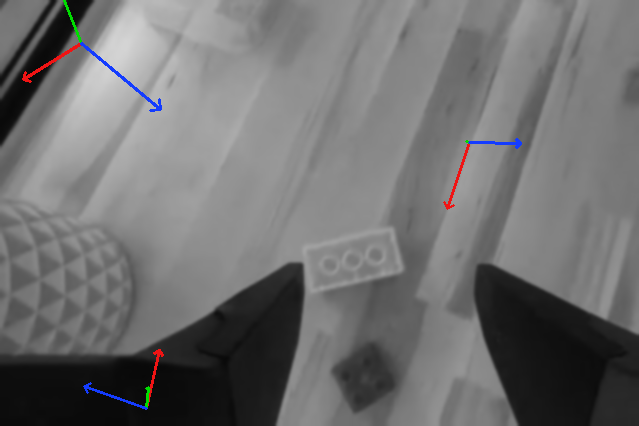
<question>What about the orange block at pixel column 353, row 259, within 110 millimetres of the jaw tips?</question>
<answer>no</answer>
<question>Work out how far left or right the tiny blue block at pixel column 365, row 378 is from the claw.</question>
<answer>8 millimetres to the left</answer>
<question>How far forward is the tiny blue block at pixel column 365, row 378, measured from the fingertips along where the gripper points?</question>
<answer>99 millimetres</answer>
